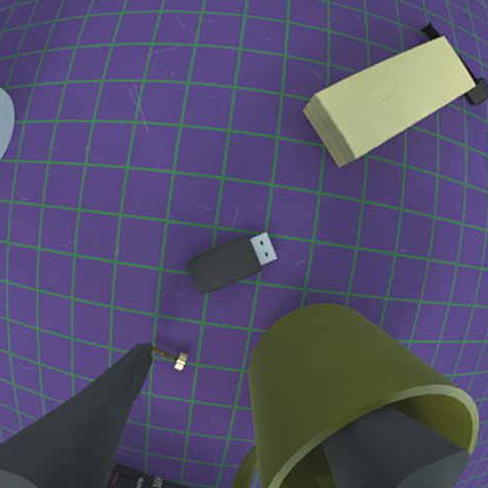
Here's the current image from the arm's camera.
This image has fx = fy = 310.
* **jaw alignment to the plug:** right by 0.6 centimeters / up by 4.5 centimeters
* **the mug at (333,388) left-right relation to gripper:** right
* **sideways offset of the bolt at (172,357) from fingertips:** left by 2.5 centimeters
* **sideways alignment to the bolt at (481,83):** right by 16.9 centimeters
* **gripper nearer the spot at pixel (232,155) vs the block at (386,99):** the spot at pixel (232,155)
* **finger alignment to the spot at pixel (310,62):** right by 5.3 centimeters / up by 15.7 centimeters
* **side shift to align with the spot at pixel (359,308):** right by 8.0 centimeters
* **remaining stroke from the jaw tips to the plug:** 0.7 centimeters
